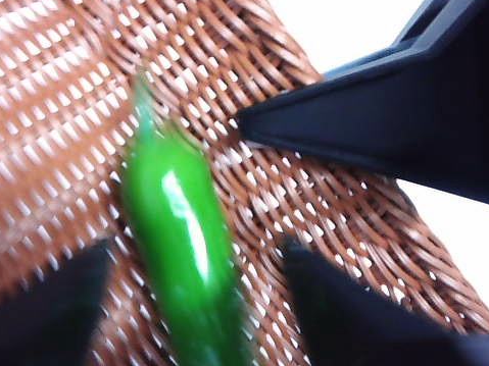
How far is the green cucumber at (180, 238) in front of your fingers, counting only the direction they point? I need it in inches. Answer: 0.3 inches
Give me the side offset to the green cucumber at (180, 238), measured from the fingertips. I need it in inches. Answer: 0.2 inches to the left
